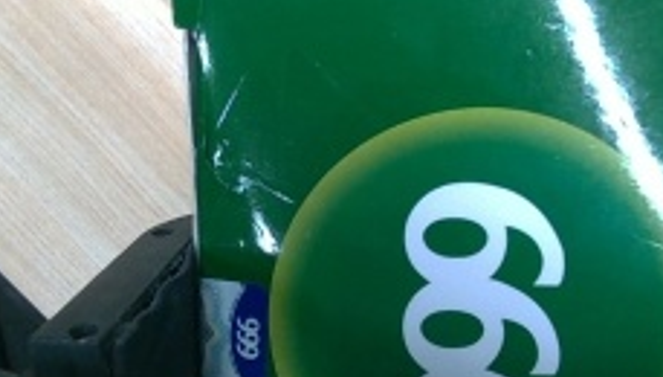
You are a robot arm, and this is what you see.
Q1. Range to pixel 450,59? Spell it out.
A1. eight centimetres

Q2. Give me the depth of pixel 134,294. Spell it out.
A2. seven centimetres

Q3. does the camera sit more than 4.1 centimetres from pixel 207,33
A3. yes

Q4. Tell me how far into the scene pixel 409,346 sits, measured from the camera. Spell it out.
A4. eight centimetres

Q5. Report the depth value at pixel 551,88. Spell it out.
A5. seven centimetres

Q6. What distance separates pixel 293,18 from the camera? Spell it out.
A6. eight centimetres

